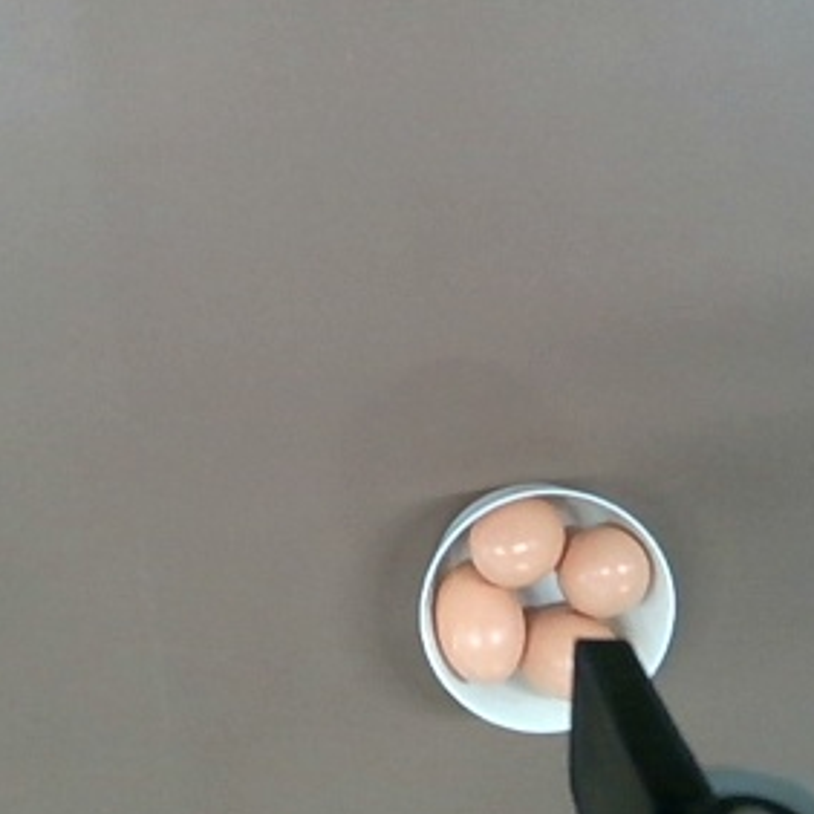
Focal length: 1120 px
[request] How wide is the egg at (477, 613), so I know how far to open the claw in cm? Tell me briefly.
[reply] For the egg at (477, 613), the width is 4.0 centimetres.
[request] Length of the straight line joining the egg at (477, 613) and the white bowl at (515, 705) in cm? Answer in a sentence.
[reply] A straight line from the egg at (477, 613) to the white bowl at (515, 705) would be 4.9 centimetres long.
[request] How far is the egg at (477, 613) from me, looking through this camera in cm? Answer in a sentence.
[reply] The range from the camera to the egg at (477, 613) is 51.4 centimetres.
